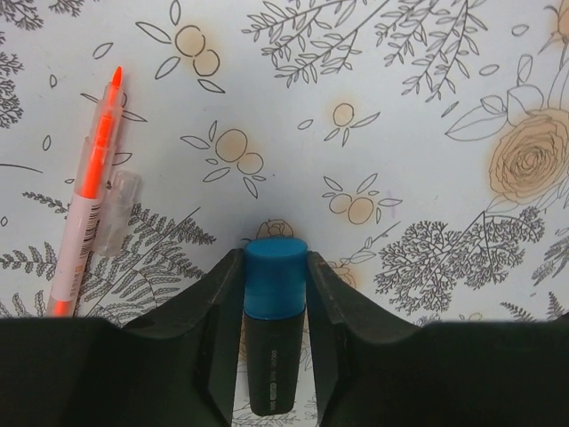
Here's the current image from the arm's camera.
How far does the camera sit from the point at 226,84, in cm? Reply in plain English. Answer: The depth of the point at 226,84 is 11.9 centimetres.
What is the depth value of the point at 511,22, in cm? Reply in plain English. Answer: The point at 511,22 appears at a camera distance of 12.3 centimetres.
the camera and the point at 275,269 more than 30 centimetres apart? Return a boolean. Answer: false
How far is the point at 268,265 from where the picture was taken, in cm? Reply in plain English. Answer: Seen from the camera, the point at 268,265 lies at a depth of 13.4 centimetres.
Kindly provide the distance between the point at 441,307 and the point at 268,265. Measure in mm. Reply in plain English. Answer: A straight line from the point at 441,307 to the point at 268,265 would be 106 millimetres long.
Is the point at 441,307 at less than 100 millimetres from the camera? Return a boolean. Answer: false
